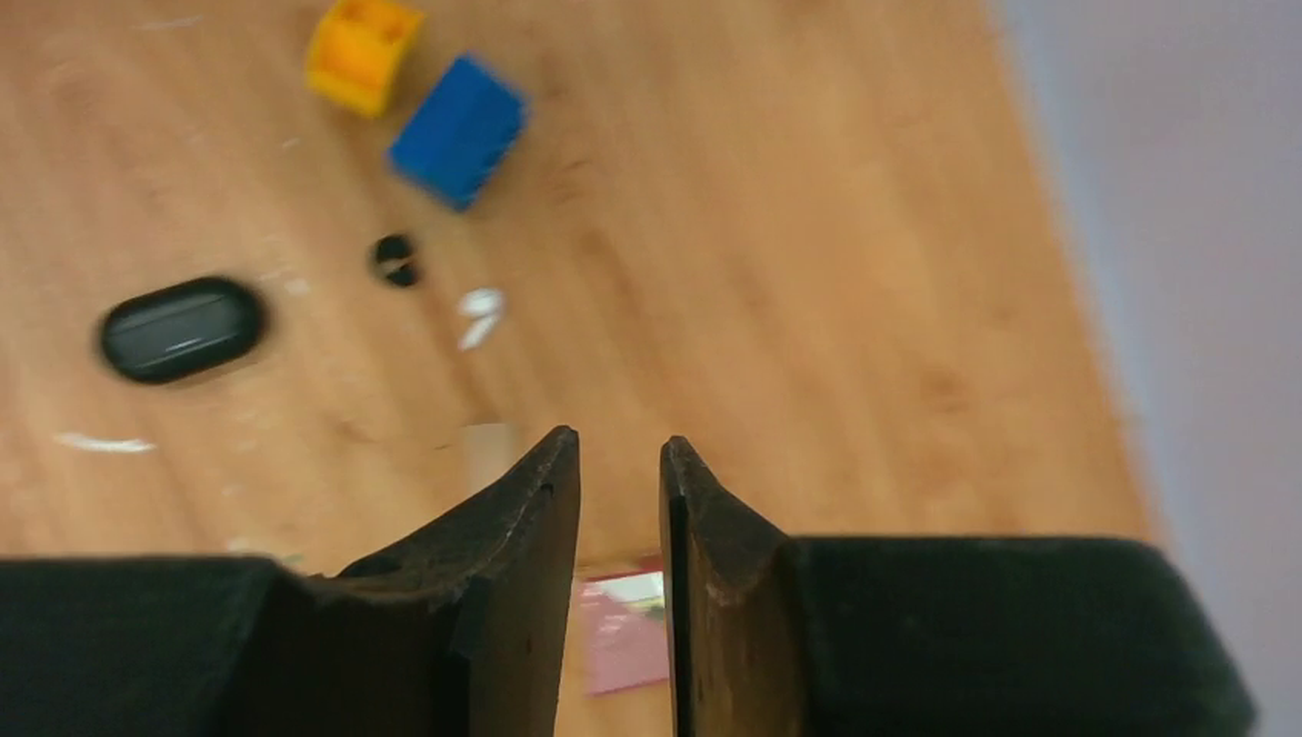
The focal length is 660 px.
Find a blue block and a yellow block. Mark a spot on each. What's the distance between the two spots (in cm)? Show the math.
Blue block: at (453, 142), depth ≈ 31.4 cm
Yellow block: at (364, 37), depth ≈ 28.5 cm
Difference across the image ≈ 4.7 cm
Depth difference = 31.4 − 28.5 = 2.9 cm
Straight-line distance = √(difference across the image² + depth difference²) = √(4.7² + 2.9²) = 5.5 cm
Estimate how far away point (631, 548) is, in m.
0.38
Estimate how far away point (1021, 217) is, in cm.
47.2
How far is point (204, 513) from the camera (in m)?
0.31
